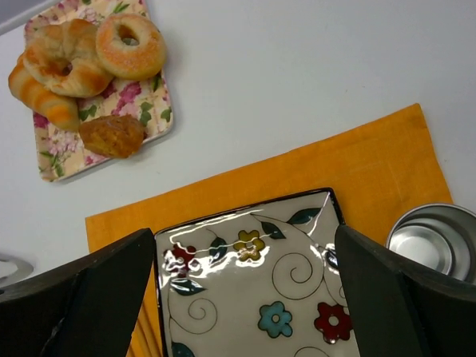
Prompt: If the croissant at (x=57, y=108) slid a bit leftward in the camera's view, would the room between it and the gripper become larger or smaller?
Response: Larger

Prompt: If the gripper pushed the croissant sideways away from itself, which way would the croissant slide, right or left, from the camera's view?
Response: Left

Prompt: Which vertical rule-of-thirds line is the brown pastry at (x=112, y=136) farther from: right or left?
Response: Right

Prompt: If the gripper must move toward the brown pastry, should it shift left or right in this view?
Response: Left

